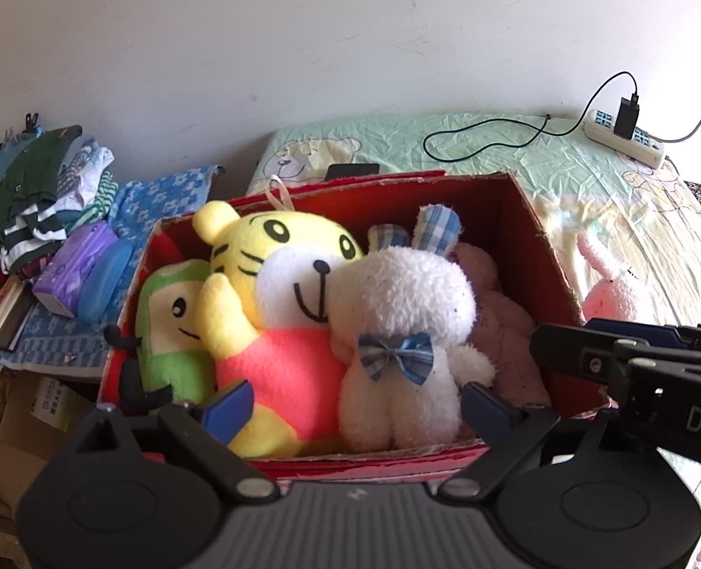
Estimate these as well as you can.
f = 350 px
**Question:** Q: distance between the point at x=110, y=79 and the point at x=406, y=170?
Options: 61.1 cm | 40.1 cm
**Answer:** 61.1 cm

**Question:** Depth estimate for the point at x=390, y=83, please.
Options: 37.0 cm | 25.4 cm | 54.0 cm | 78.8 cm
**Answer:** 54.0 cm

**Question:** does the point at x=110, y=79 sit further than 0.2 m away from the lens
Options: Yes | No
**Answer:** Yes

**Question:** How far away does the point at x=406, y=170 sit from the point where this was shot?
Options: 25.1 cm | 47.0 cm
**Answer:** 47.0 cm

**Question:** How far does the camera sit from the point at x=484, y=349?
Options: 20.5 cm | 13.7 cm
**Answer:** 20.5 cm

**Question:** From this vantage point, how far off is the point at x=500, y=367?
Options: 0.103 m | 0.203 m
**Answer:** 0.203 m

